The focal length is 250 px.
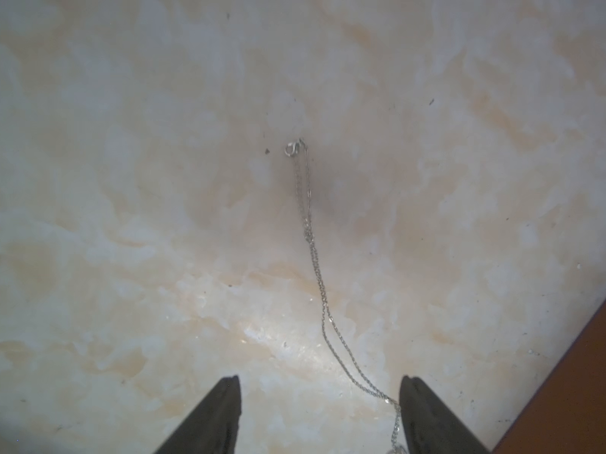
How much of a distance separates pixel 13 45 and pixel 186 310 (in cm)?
14.5

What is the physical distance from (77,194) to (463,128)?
0.217 m

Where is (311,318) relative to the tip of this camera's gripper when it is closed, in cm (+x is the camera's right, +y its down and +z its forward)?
(0.2, -0.1, 6.5)

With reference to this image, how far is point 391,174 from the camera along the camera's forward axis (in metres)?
0.149

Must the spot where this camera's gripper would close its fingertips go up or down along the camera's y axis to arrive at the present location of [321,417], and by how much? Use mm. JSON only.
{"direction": "down", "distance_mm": 67}

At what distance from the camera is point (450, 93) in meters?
0.145

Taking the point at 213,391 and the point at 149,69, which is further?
the point at 149,69

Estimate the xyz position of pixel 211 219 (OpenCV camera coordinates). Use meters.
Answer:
(-0.051, -0.003, 0.146)

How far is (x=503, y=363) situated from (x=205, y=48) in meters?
0.262

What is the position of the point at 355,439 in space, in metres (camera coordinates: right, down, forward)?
(0.037, 0.140, 0.171)

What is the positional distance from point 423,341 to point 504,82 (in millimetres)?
156

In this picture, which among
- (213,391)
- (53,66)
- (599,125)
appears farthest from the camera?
(599,125)

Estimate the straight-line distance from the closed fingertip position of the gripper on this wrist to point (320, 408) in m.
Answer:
0.095

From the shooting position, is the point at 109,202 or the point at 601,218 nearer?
the point at 109,202

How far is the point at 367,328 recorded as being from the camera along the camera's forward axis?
16.1 centimetres

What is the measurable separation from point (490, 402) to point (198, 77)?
273 mm

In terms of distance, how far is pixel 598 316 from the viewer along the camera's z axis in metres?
0.169

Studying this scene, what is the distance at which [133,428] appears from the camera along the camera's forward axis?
6.26 inches

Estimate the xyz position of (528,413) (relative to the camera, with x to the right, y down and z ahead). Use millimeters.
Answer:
(166, 128, 173)

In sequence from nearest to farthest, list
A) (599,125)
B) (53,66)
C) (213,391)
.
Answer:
1. (213,391)
2. (53,66)
3. (599,125)

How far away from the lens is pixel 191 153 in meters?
0.141

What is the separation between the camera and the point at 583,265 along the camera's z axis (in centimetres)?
16.5

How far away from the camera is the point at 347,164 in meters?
0.147

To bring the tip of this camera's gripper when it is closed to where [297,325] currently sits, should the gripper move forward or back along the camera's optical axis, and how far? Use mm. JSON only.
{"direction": "forward", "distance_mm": 65}

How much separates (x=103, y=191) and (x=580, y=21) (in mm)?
280

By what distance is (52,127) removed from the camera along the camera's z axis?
13.5 cm

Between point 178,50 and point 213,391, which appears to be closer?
point 213,391
